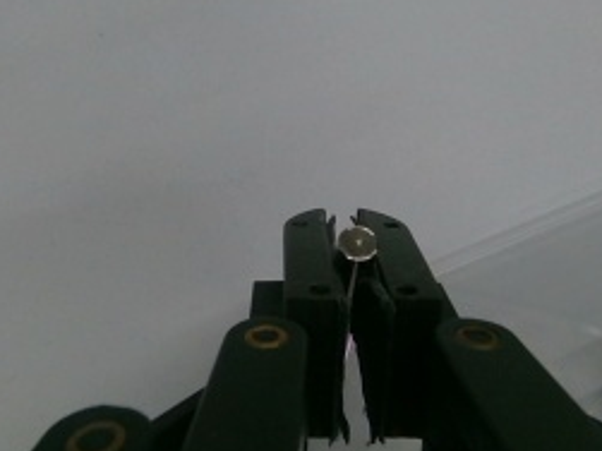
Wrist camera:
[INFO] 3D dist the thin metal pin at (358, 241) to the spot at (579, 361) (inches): 3.8
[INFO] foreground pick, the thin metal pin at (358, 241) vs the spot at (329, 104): thin metal pin at (358, 241)
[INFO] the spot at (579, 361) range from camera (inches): 5.9
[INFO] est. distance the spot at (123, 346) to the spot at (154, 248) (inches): 1.1
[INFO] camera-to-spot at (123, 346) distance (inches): 5.2
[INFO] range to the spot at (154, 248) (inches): 5.6
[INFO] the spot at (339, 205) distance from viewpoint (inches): 6.1
